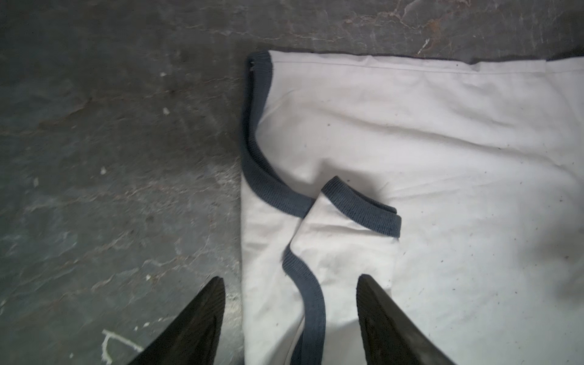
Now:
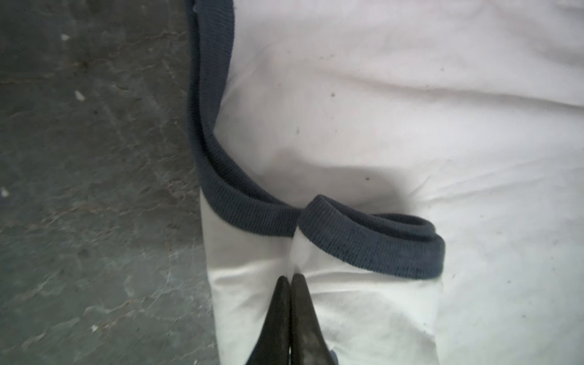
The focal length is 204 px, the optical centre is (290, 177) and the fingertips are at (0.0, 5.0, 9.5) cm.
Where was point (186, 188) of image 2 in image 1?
[227, 178]
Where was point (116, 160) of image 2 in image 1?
[183, 155]
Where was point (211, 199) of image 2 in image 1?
[251, 181]
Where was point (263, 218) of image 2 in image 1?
[285, 197]
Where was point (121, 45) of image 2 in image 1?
[197, 82]
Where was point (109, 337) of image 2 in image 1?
[158, 285]
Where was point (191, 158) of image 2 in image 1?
[235, 156]
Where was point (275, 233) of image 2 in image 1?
[290, 209]
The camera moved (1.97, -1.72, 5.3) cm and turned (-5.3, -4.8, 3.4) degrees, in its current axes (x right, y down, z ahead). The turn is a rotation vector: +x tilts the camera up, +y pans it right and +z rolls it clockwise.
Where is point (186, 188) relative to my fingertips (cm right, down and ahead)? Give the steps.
Same point in image 1: (227, 178)
Lens distortion: small
Without the rotation = (227, 178) rotated by (5.3, 4.8, -3.4) degrees = (245, 162)
Disparity in x = 245 − 186 = 59 px
Pixels from centre = 245 − 290 = -45 px
Depth = (focal length × move right − pixels from centre × move ahead) ÷ disparity = (204 × 1.97 − (-45) × 5.3) ÷ 59 = (401.88 − (-238.5)) ÷ 59 = 640.38 ÷ 59 = 10.9 cm
Right of the camera = (x − centre x) × depth ÷ focal length = (186 − 290) × 10.9 ÷ 204 = -5.6 cm
Down from the camera = (y − centre y) × depth ÷ focal length = (188 − 177) × 10.9 ÷ 204 = 0.6 cm
From the fingertips = (right, down, depth) − fingertips = (-5.6, 0.6, 10.9) − (0.0, 5.0, 9.5) = (-5.6, -4.4, 1.4) cm
Between the fingers? no
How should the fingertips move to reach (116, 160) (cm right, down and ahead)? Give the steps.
Same point in image 1: (183, 155)
Lens distortion: small
Without the rotation = (183, 155) rotated by (5.3, 4.8, -3.4) degrees = (201, 143)
Disparity in x = 201 − 116 = 85 px
Pixels from centre = 201 − 290 = -89 px
Depth = (focal length × move right − pixels from centre × move ahead) ÷ disparity = (204 × 1.97 − (-89) × 5.3) ÷ 85 = (401.88 − (-471.7)) ÷ 85 = 873.58 ÷ 85 = 10.3 cm
Right of the camera = (x − centre x) × depth ÷ focal length = (116 − 290) × 10.3 ÷ 204 = -8.8 cm
Down from the camera = (y − centre y) × depth ÷ focal length = (160 − 177) × 10.3 ÷ 204 = -0.9 cm
From the fingertips = (right, down, depth) − fingertips = (-8.8, -0.9, 10.3) − (0.0, 5.0, 9.5) = (-8.8, -5.9, 0.8) cm
Between the fingers? no
